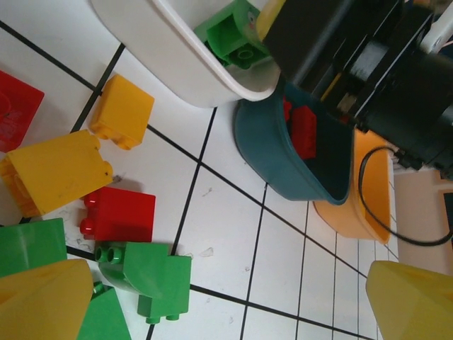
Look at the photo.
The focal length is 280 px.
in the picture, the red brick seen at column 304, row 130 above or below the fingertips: above
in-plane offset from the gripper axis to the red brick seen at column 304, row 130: 10 cm to the right, 4 cm down
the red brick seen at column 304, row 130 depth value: 36 cm
